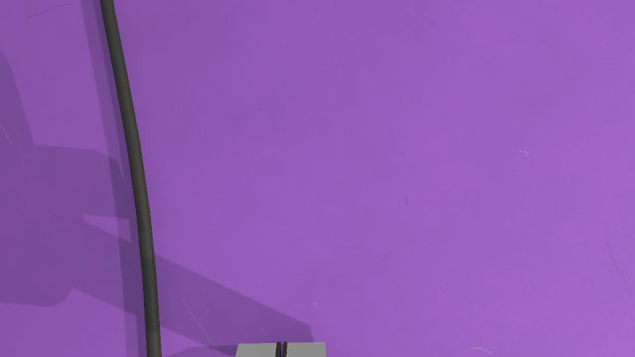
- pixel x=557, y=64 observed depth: 141 millimeters.
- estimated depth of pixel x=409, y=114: 145 millimeters.
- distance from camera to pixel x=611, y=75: 139 millimeters.
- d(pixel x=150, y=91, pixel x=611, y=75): 149 millimeters.
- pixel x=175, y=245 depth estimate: 151 millimeters.
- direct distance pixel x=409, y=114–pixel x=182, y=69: 79 millimeters.
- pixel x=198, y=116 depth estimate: 154 millimeters.
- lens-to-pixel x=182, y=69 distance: 156 millimeters.
